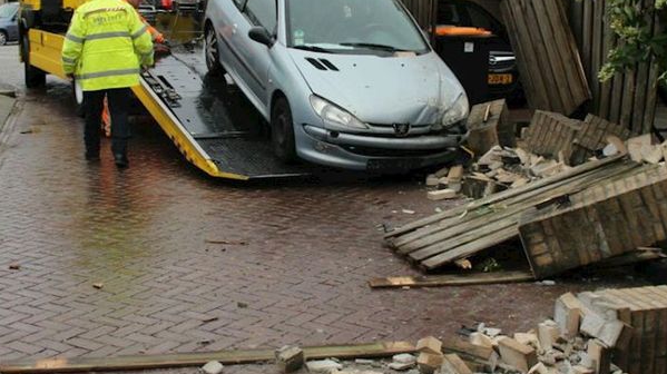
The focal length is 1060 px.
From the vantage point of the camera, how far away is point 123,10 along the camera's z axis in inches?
414

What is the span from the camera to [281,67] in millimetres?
10093

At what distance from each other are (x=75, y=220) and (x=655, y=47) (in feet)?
16.8

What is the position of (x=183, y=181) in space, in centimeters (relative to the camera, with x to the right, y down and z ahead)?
(-144, -5, 1014)

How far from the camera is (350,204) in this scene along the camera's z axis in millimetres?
9221

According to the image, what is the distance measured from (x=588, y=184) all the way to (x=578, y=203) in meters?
0.94

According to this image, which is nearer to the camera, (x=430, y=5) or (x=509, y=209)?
(x=509, y=209)

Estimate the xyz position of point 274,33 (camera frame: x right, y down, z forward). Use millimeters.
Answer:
(-585, -1522, 10498)

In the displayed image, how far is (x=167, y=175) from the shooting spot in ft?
34.4

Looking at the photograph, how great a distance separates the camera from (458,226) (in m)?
7.49

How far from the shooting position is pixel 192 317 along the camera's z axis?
5.98 metres

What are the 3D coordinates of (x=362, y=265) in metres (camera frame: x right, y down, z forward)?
(0.20, 0.54, 7.21)

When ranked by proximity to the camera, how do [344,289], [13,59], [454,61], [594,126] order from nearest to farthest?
[344,289], [594,126], [454,61], [13,59]

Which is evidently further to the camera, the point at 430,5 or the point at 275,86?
the point at 430,5

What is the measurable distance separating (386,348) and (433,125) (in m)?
4.71

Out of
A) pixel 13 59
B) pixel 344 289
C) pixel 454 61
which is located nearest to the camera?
pixel 344 289

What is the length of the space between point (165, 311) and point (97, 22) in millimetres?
5094

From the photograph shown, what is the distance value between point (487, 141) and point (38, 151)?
5.03 metres

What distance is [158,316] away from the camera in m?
6.00

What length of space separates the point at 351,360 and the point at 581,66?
20.7 feet

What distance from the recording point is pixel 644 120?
9.85 meters

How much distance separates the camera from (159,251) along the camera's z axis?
7.50 meters

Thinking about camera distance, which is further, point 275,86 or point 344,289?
point 275,86
